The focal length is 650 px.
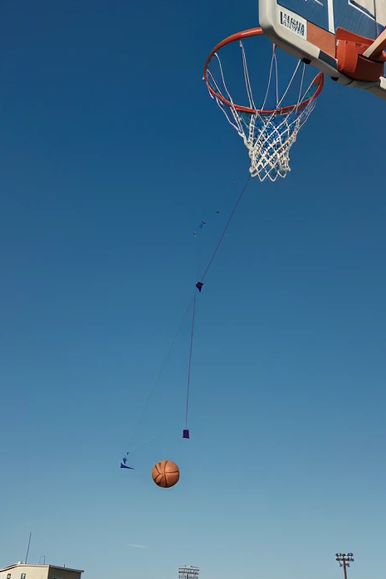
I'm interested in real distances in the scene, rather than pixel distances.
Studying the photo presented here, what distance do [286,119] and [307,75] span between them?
1.33 m

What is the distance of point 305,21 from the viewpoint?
7559 mm

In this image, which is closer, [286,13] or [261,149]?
[286,13]

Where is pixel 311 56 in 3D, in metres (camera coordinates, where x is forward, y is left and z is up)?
(7.27, -1.34, 2.63)

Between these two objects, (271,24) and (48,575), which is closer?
(271,24)

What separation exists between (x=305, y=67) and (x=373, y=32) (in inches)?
399

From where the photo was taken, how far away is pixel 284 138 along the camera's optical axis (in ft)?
60.5

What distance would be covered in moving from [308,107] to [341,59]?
11.2 m

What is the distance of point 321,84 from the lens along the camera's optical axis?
1796 cm

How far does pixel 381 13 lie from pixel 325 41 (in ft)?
4.55

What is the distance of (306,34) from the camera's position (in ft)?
24.4

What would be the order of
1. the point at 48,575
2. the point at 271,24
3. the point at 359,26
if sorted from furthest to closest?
the point at 48,575, the point at 359,26, the point at 271,24

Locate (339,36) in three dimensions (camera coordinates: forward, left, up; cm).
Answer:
(790, -180, 312)

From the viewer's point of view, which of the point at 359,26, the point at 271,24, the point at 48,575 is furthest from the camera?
the point at 48,575

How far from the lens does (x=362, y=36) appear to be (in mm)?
8100

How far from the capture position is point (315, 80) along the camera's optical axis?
17952 mm

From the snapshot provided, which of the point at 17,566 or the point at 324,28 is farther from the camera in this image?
the point at 17,566

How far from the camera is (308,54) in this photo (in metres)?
7.23

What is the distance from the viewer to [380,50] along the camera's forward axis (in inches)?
303

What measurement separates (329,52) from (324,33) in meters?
0.34

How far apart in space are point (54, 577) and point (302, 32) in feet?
154

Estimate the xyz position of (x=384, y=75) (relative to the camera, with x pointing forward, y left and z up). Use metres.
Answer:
(8.02, -2.39, 2.66)

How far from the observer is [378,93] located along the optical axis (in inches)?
316
